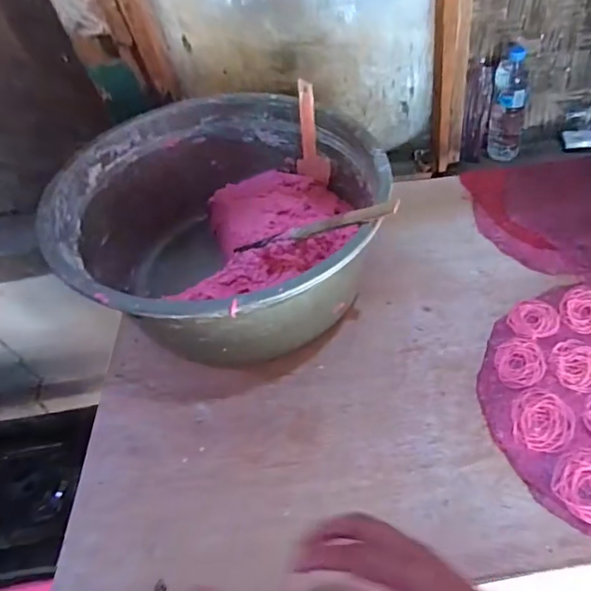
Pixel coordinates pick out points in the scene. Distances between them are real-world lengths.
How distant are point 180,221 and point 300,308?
0.334 m

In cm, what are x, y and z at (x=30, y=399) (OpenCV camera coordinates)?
(-67.5, 28.8, 147.4)

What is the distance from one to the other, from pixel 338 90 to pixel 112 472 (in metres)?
0.733

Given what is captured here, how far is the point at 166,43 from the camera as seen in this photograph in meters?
0.877

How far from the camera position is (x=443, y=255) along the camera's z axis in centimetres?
74.5

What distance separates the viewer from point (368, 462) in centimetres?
56.4

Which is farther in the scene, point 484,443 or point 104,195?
point 104,195

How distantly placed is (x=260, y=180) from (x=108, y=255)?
0.259m

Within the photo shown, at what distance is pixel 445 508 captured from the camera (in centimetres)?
51.1

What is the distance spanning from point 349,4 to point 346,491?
745 millimetres

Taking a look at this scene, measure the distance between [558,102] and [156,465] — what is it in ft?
3.318

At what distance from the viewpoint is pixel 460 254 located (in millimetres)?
740

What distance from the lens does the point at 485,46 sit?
911mm

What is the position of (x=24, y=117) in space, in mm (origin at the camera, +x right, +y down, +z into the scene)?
(-467, -315, 1035)

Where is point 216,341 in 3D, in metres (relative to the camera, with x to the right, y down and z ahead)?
(-0.084, 0.058, 0.611)

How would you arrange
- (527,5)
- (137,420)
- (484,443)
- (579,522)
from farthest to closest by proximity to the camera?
1. (527,5)
2. (137,420)
3. (484,443)
4. (579,522)

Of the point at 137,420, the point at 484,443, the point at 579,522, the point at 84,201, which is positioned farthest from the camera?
the point at 84,201

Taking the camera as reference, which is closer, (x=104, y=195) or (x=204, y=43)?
(x=104, y=195)

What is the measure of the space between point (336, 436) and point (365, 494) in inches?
3.09

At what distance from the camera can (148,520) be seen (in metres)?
0.561

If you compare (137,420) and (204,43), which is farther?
(204,43)

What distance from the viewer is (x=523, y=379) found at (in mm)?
581

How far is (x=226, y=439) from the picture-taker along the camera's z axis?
24.05 inches
